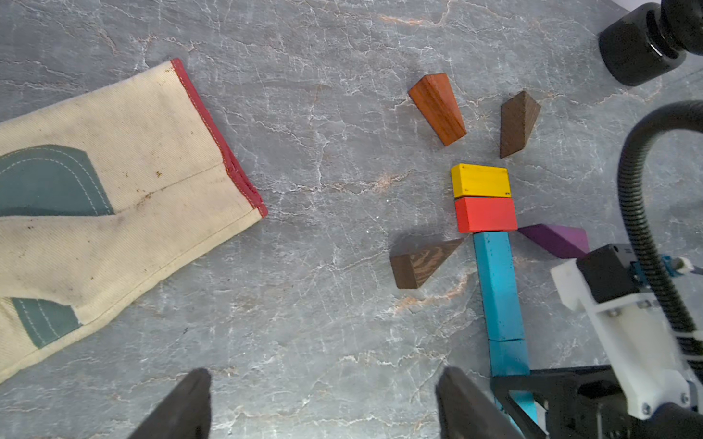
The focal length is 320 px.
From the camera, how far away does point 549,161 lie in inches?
15.61

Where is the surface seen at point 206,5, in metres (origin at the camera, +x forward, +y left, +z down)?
(0.256, 0.124, -0.171)

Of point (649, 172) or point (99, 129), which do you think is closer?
point (99, 129)

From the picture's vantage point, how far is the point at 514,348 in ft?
1.006

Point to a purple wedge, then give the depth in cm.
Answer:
(555, 239), 34.6 cm

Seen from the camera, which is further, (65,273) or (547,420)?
(547,420)

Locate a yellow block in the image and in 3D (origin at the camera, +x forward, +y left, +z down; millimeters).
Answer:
(481, 180), at (327, -123, -36)

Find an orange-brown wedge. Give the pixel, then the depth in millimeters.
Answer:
(437, 109), 315 millimeters

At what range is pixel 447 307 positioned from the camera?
0.303 m

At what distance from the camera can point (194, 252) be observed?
212 millimetres

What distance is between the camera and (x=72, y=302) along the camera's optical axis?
0.173 metres

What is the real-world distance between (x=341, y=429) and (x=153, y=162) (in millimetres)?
225

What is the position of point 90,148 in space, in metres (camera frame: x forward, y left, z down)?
(0.197, 0.175, -0.045)

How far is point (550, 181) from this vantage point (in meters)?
0.391

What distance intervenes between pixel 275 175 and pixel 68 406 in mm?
190

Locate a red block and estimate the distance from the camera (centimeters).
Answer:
(484, 213), 32.1 centimeters

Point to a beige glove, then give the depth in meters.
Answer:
(53, 228), 0.173 meters

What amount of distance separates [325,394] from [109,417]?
0.458 ft

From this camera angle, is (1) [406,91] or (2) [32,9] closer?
(2) [32,9]

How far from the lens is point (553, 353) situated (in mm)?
344

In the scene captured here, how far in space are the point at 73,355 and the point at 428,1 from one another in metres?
0.439

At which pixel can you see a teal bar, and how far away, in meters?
[500,288], 0.312 meters

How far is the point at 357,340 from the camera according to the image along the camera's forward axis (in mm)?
262
